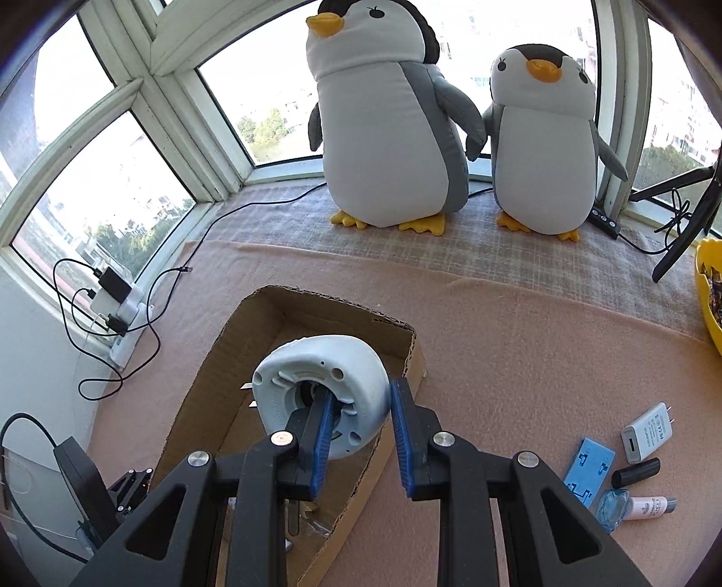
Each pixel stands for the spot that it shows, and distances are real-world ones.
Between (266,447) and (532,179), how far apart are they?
29.6 centimetres

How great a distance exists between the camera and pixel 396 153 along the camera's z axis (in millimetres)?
246

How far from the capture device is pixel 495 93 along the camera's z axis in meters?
0.18

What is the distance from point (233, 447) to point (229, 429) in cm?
2.0

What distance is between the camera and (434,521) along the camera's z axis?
0.529 feet

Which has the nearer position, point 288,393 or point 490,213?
point 288,393

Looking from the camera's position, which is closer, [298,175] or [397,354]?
[397,354]

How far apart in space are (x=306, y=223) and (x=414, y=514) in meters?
0.38

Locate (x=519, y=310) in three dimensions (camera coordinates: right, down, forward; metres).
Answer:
(0.145, -0.003, 0.229)

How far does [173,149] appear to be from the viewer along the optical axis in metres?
0.40

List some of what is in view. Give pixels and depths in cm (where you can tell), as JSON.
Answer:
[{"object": "black cap", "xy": [636, 472]}, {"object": "yellow fruit bowl", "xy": [704, 289]}, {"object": "blue stand", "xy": [587, 470]}, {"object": "white charger", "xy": [645, 431]}, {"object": "cardboard box", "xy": [217, 384], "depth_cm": 23.3}]

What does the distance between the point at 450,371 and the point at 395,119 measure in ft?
0.78

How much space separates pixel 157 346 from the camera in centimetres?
35.5

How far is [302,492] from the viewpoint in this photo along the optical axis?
6.1 centimetres

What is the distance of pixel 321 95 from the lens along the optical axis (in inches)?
8.95

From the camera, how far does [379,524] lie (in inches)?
6.71

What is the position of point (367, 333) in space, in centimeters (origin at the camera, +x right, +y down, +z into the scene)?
(0.4, 1.6, 22.5)

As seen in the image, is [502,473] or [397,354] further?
[397,354]
